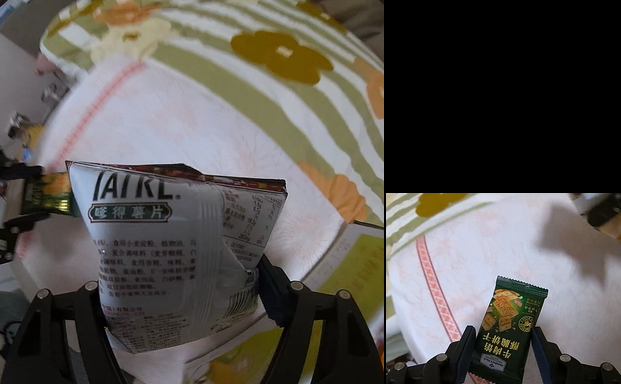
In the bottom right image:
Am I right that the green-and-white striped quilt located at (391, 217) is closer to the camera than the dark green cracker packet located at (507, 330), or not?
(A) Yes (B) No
(B)
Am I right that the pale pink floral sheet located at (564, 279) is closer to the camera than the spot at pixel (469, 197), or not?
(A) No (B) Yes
(B)
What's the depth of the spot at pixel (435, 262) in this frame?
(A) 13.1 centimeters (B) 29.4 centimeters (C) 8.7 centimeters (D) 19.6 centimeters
(D)
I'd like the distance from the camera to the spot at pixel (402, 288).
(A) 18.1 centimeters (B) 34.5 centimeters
(A)
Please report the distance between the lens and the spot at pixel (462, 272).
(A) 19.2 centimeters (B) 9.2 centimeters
(A)
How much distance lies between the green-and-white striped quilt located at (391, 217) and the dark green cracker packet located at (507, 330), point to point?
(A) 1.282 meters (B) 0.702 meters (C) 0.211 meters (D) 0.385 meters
(B)
